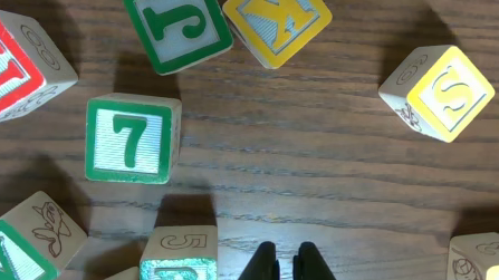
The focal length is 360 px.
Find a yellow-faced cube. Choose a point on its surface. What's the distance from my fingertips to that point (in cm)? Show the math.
Where the fingertips would meet: at (279, 262), depth ≈ 9.5 cm
Yellow-faced cube: at (438, 90), depth ≈ 14.8 cm
Forward = object depth − fingertip depth = 14.8 − 9.5 = 5.3 cm
Right of the fingertips ≈ 6.4 cm
Down from the fingertips ≈ -5.2 cm
Distance = √(forward² + right² + down²) = √(5.3² + 6.4² + (-5.2)²) = 9.8 cm
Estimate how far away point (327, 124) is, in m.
0.17
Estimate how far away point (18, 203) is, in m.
0.16
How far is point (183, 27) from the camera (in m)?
0.13
